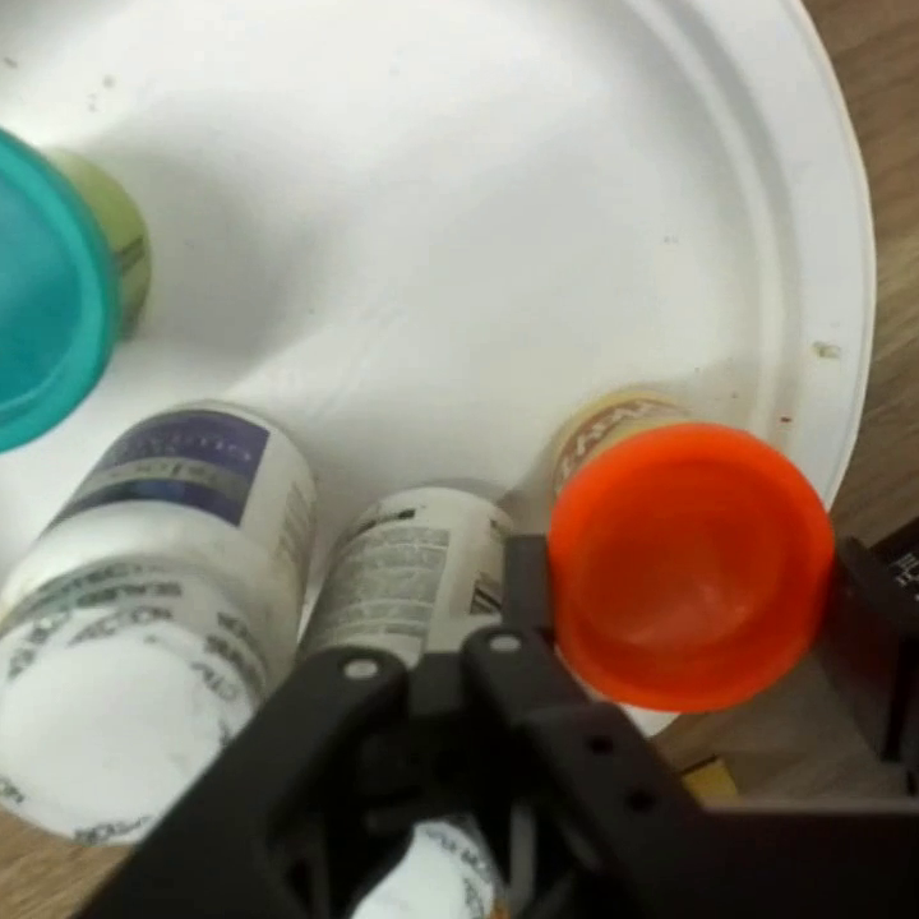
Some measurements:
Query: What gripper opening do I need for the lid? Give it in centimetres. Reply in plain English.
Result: Just about 4.8 cm.
